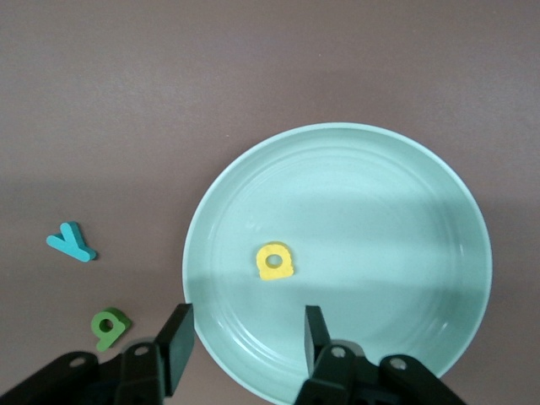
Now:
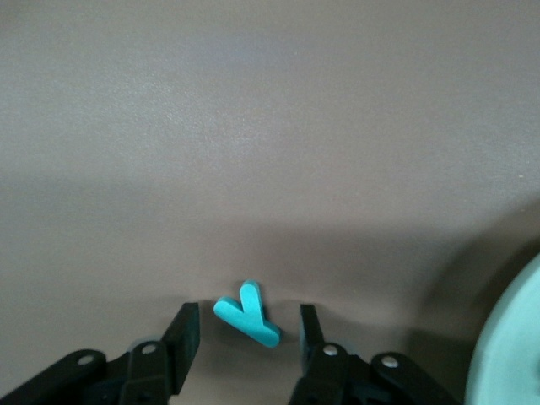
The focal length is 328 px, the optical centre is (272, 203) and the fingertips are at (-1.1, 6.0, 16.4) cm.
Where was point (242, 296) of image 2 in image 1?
[62, 231]
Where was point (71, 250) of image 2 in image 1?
out of view
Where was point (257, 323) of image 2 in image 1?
[74, 247]
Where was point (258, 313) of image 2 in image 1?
[74, 240]
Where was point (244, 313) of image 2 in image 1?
[65, 241]
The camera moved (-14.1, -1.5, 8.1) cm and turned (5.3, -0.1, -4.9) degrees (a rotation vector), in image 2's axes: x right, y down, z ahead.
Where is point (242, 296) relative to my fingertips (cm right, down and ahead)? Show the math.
In image 1: (62, 231)
Lens distortion: small
With the camera's turn undone = (62, 231) rotated by (-5.3, 0.1, 4.9) degrees = (58, 244)
Disparity in x = 58 − 242 = -184 px
Pixels from centre = 58 − 272 = -214 px
Depth = (focal length × move right − pixels from centre × move ahead) / disparity = (328 × (-14.1) − (-214) × 8.1) / (-184) = (-4624.8 − (-1733.4)) / (-184) = -2891.4 / (-184) = 15.7 cm
Right of the camera = (x − centre x) × depth / focal length = (242 − 272) × 15.7 / 328 = -1.4 cm
Down from the camera = (y − centre y) × depth / focal length = (296 − 203) × 15.7 / 328 = 4.5 cm
From the fingertips = (right, down, depth) − fingertips = (-1.4, 4.5, 15.7) − (-1.1, 6.0, 16.4) = (-0.3, -1.5, -0.7) cm
Would closing now pinch that exact spot? maybe
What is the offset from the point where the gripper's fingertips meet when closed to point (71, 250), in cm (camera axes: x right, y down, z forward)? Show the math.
In image 1: out of view, so can't triangulate
Depth ≈ 16.6 cm
Right of the camera = (x − centre x) × depth / focal length = (71 − 272) × 16.6 / 328 = -10.2 cm
Down from the camera = (y − centre y) × depth / focal length = (250 − 203) × 16.6 / 328 = 2.4 cm
From the fingertips = (right, down, depth) − fingertips = (-10.2, 2.4, 16.6) − (-1.1, 6.0, 16.4) = (-9.1, -3.6, 0.2) cm
Would closing now pinch that exact spot? no
